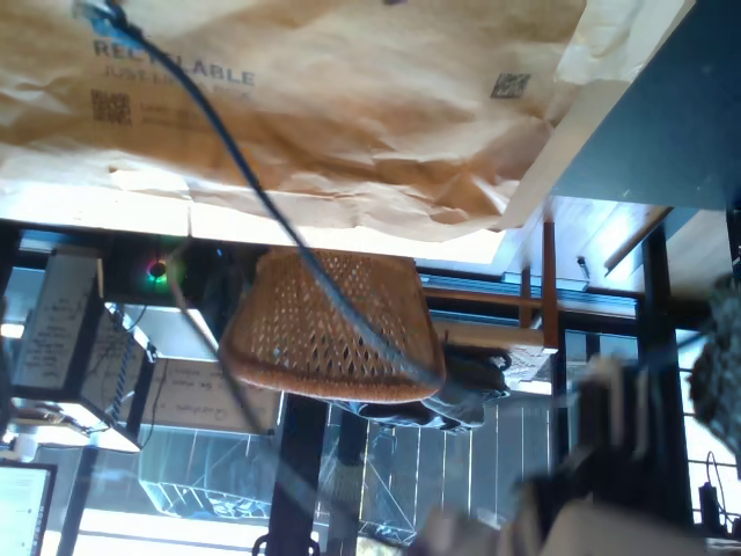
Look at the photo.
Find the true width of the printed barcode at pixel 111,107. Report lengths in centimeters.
Approximately 2.3 cm.
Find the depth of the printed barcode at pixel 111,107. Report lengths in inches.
Roughly 17.4 in.
